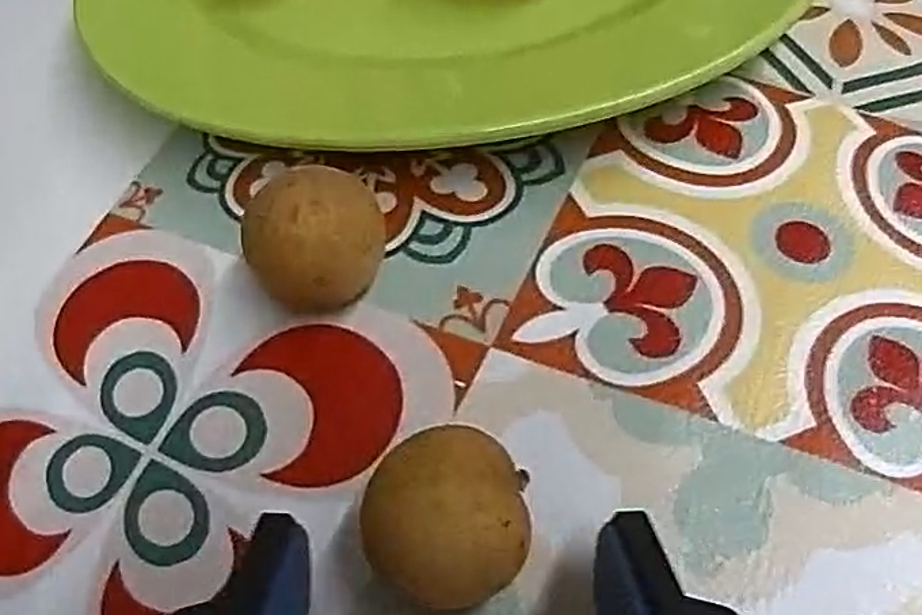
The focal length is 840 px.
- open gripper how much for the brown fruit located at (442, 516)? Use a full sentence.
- Edge to edge, the brown fruit located at (442, 516) spans 24 mm.
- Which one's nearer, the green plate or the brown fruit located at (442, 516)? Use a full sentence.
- Between the green plate and the brown fruit located at (442, 516), the one more in the foreground is the brown fruit.
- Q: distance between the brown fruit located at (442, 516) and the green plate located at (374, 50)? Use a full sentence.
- As the crow flies, the brown fruit located at (442, 516) to the green plate located at (374, 50) is 125 mm.
